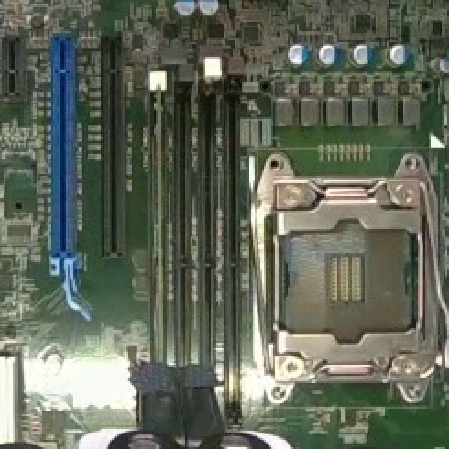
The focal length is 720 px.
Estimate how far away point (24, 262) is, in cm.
30.1
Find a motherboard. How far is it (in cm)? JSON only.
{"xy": [99, 160], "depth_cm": 29.9}
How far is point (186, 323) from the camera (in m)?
0.297
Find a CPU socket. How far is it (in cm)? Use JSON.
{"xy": [352, 310], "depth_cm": 29.5}
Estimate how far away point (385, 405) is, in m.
0.297
